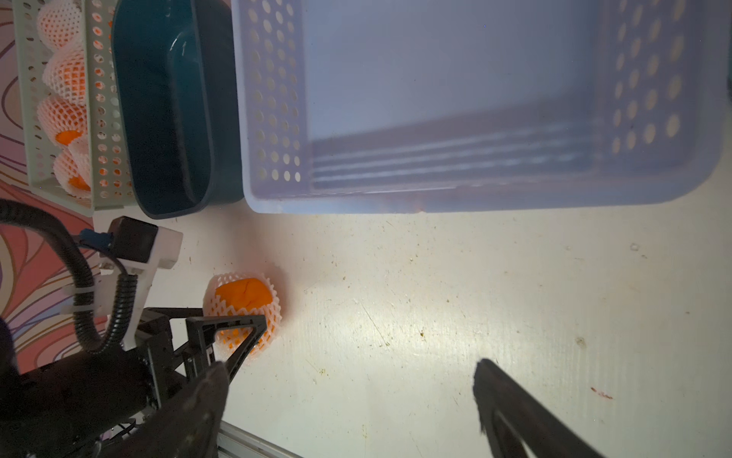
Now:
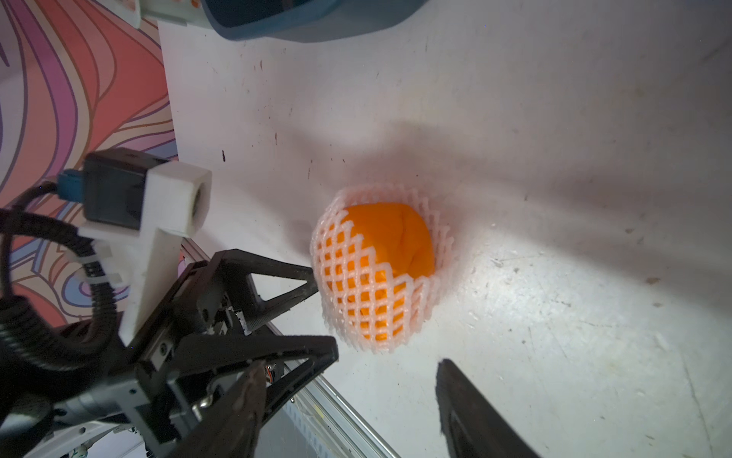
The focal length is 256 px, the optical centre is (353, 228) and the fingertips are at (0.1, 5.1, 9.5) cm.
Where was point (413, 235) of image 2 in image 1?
[251, 291]
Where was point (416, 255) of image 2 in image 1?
[252, 300]
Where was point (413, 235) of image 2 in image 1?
[251, 291]
